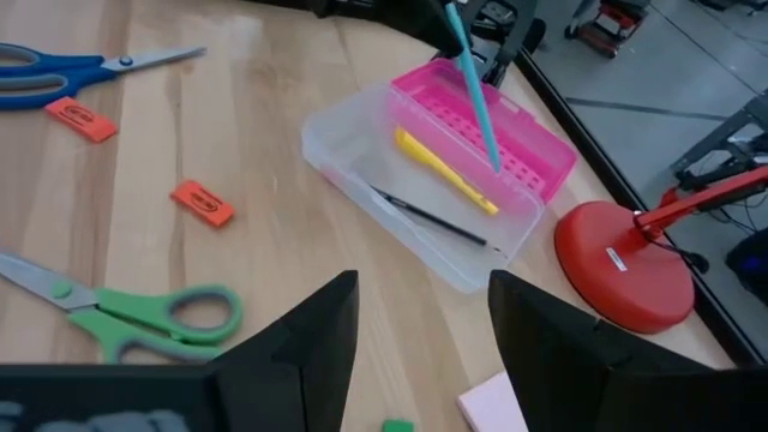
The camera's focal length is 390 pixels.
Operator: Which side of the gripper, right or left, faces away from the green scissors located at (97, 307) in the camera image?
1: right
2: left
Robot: 1
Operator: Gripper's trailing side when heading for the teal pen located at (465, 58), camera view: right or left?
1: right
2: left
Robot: 2
